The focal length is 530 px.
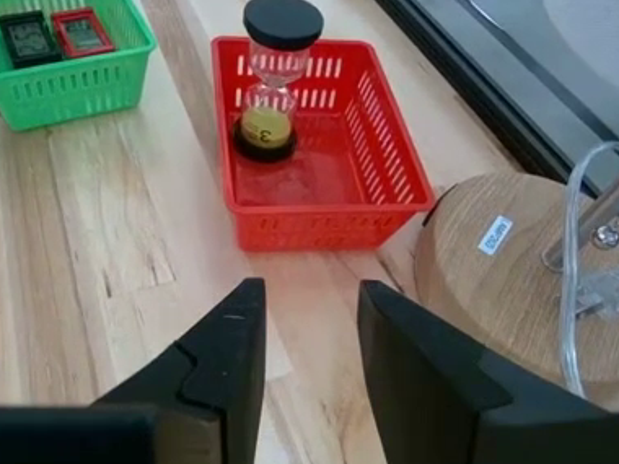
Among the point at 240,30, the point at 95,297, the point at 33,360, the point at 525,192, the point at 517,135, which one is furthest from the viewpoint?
the point at 240,30

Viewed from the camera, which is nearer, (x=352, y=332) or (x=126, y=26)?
(x=352, y=332)

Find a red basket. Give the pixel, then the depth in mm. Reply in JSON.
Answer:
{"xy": [381, 160], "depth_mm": 343}

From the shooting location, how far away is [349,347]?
29.4 cm

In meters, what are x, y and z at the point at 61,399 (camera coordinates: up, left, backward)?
(-0.081, 0.120, -0.247)

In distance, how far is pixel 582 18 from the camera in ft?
0.596

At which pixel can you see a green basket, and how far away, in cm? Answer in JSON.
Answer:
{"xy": [51, 70], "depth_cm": 30.4}

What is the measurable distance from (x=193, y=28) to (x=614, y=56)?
0.359 m

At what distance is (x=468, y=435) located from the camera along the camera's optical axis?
0.207 feet

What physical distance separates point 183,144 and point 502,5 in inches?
84.75

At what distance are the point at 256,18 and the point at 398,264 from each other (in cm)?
16.9

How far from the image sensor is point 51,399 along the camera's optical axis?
0.246m

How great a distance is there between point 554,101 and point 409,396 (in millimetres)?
1982

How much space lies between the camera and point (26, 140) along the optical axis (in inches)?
13.28

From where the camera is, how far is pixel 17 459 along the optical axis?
3.5 centimetres

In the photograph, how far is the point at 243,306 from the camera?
90 millimetres

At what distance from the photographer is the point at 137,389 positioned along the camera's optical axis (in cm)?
6.1

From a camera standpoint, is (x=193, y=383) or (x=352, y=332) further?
(x=352, y=332)

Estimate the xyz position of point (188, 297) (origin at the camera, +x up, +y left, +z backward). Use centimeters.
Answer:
(-3.6, 6.8, -29.3)
